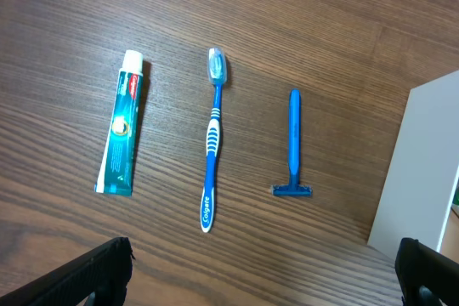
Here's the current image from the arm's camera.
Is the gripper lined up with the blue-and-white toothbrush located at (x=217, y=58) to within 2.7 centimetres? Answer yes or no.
No
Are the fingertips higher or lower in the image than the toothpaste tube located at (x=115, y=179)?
Lower
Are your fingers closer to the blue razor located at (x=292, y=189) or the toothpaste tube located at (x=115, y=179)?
The blue razor
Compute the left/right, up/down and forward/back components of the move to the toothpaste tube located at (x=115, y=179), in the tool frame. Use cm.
15.0 centimetres left, then 7.2 centimetres down, then 16.4 centimetres forward
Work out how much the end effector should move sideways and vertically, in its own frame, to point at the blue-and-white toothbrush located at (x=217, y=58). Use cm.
4.9 centimetres left, then 3.6 centimetres up
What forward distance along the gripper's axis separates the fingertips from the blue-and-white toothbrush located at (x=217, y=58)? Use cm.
22.2 centimetres
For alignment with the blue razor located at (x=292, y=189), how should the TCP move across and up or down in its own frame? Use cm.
2.9 centimetres right, then 9.1 centimetres down
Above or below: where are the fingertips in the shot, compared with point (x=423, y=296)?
Above
